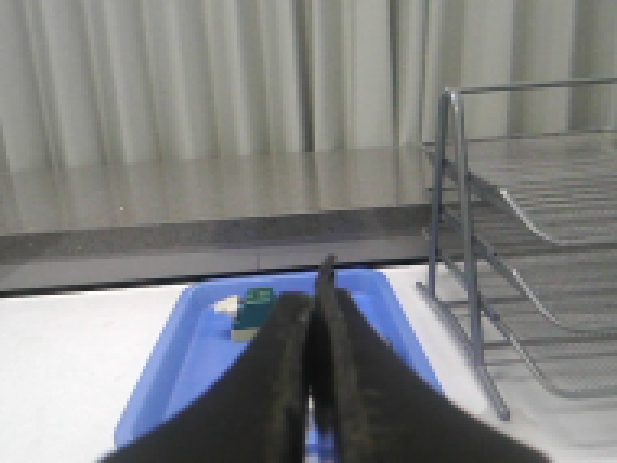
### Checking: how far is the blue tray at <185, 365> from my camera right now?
538 mm.

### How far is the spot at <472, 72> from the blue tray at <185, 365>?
945 mm.

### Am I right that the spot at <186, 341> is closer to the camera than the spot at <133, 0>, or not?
Yes.

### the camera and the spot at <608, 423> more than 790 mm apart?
No.

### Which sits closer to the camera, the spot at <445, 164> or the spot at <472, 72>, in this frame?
The spot at <445, 164>.

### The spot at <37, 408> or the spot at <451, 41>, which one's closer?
The spot at <37, 408>.

